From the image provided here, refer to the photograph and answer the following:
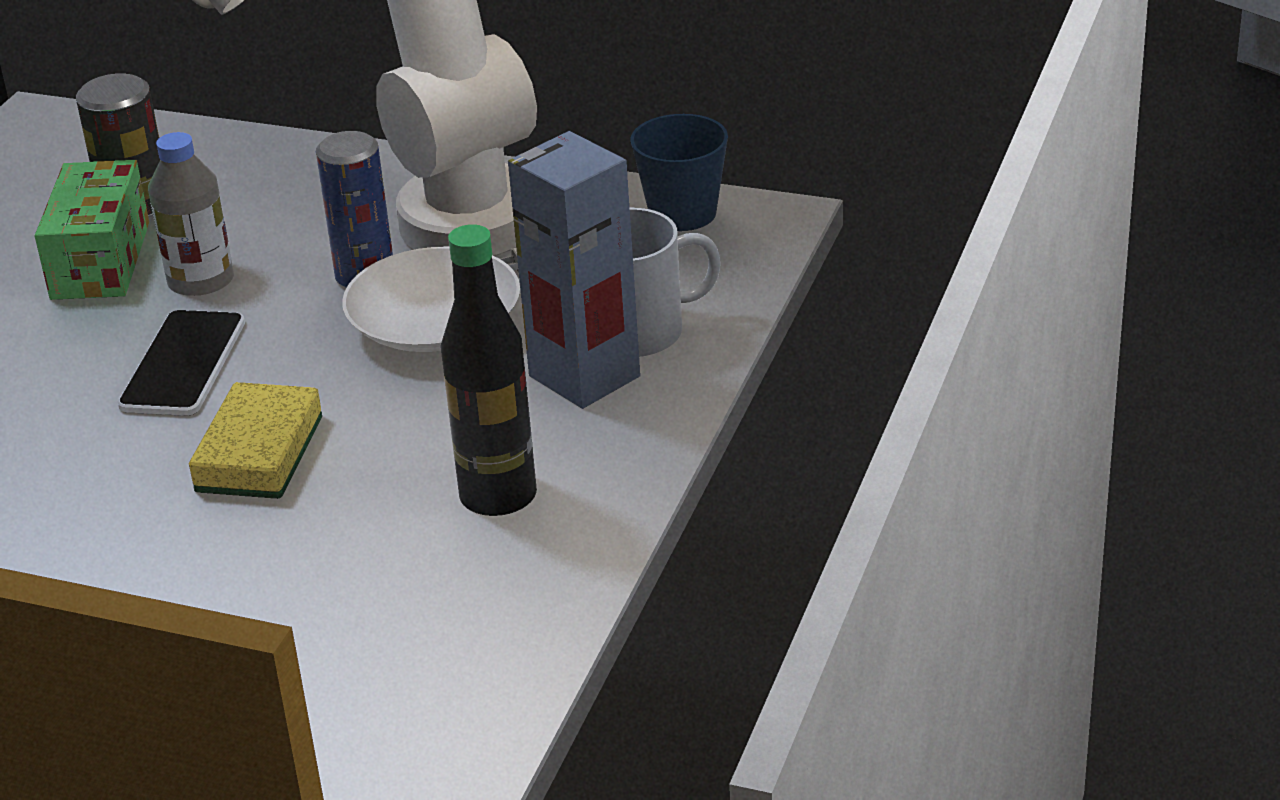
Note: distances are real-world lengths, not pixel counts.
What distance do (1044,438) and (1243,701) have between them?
3.100 ft

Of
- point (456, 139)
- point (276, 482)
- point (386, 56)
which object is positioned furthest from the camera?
point (386, 56)

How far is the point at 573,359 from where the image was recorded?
185.9 cm

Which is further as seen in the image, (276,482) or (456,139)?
(456,139)

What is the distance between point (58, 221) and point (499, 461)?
1.746 feet

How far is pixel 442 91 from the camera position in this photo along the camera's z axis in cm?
199.5

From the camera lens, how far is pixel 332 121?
374.4cm

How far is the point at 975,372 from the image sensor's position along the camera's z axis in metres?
1.403

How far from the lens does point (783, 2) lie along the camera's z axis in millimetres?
4003

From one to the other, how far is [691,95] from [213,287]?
1.801m

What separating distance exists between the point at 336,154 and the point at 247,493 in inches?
12.78

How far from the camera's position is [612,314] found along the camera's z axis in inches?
73.22

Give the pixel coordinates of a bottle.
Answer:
[485, 385]

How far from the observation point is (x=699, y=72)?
150.11 inches

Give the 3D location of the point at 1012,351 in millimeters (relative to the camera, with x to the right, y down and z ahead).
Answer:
(243, -32, 1528)

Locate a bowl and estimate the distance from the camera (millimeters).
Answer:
(413, 298), 2022 millimeters

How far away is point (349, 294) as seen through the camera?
1.987m

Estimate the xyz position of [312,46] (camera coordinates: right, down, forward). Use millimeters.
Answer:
(-554, -598, 3962)

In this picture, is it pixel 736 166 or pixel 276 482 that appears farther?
pixel 736 166
